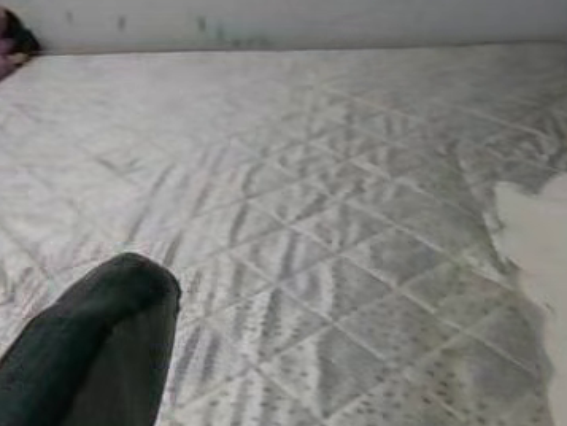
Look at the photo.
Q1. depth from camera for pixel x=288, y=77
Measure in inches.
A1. 53 in.

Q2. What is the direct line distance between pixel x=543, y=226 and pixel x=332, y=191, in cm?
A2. 34 cm.

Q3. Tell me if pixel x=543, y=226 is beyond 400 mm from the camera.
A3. Yes.

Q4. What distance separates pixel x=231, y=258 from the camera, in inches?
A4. 32 in.

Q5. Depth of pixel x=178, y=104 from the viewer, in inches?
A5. 50 in.

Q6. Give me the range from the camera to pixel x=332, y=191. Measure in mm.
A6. 935 mm.

